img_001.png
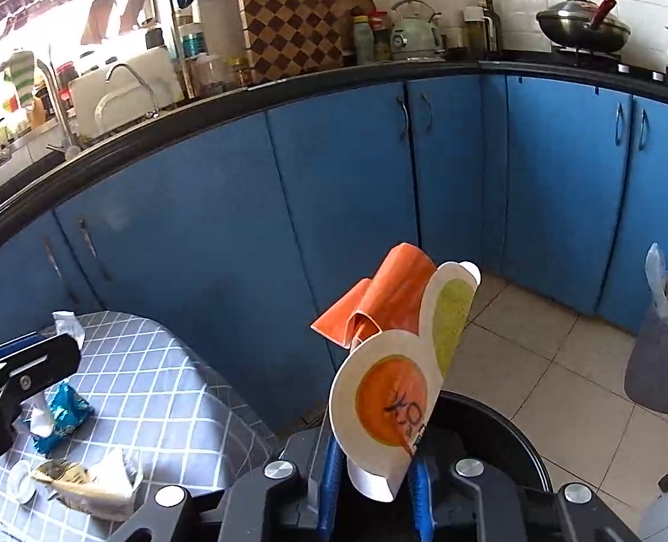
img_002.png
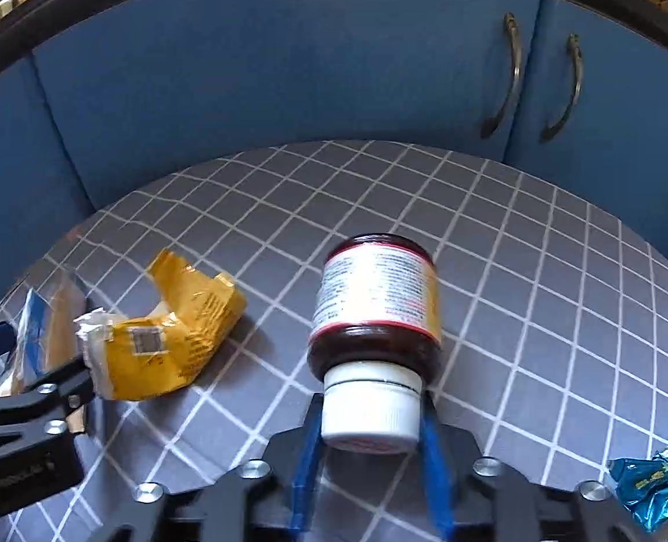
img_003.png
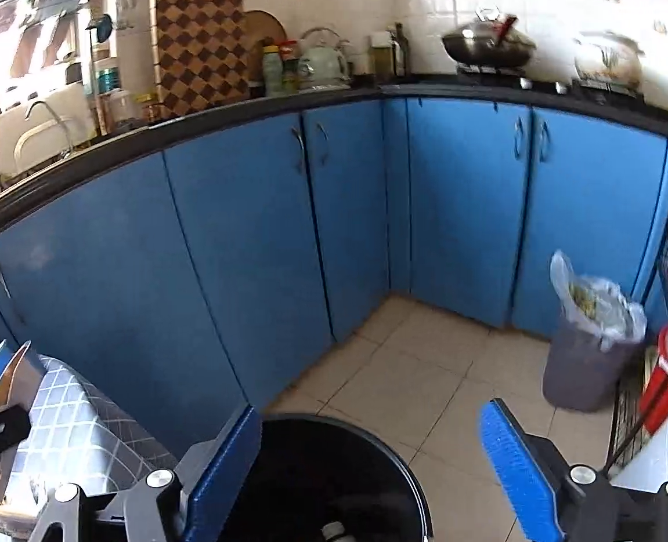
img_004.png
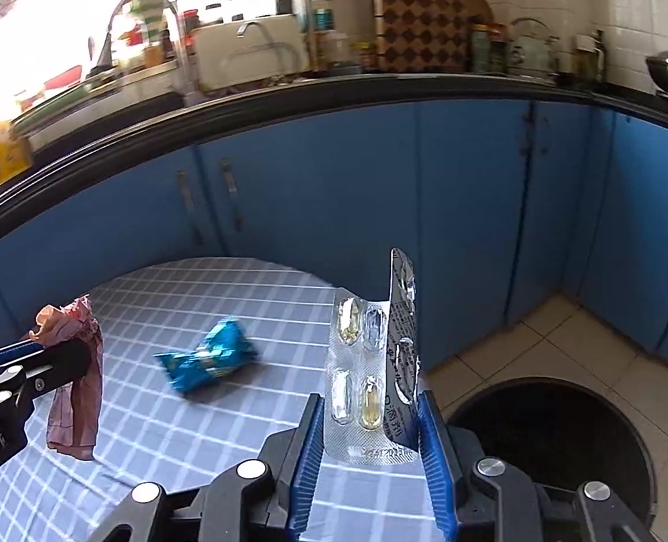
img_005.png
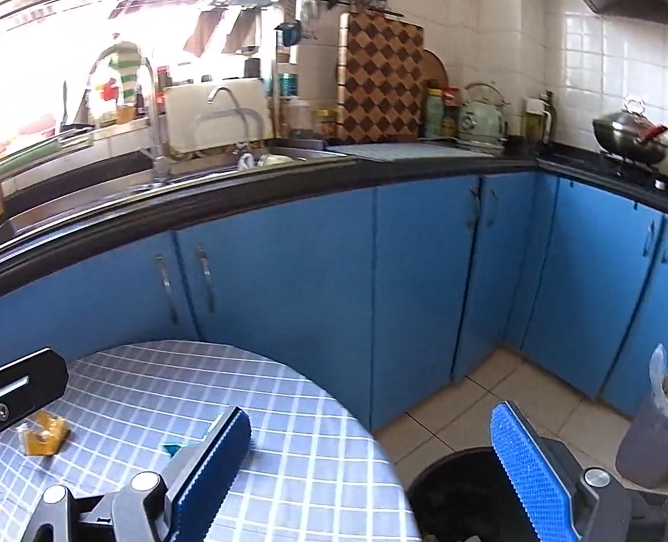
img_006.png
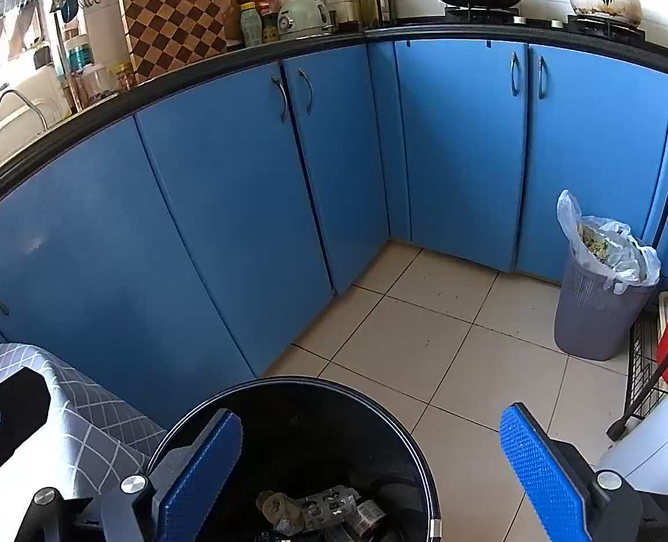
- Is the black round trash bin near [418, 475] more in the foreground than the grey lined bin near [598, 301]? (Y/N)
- Y
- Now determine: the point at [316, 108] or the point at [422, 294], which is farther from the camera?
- the point at [422, 294]
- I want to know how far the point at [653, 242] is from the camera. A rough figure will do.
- 652 millimetres
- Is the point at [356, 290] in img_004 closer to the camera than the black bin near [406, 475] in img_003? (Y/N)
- N
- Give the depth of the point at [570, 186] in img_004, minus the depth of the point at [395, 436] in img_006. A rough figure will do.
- 686 millimetres
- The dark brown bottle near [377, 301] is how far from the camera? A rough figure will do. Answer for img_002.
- 105 millimetres
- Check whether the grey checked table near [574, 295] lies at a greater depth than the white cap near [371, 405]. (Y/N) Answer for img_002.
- Y
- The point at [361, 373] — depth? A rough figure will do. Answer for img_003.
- 1058 millimetres
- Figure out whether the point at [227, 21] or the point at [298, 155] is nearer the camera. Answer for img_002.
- the point at [227, 21]
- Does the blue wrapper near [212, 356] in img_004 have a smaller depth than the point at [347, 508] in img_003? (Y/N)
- Y
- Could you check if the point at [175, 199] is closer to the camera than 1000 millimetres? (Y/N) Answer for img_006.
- Y
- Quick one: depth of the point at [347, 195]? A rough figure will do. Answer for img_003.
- 1002 millimetres
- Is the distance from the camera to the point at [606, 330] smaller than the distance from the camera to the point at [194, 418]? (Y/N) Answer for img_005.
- N
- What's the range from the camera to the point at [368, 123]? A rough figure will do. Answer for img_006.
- 1009 millimetres
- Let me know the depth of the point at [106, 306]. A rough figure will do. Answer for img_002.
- 162 millimetres
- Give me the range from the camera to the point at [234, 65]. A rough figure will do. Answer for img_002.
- 201 millimetres
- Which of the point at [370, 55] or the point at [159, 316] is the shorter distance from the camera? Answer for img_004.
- the point at [159, 316]
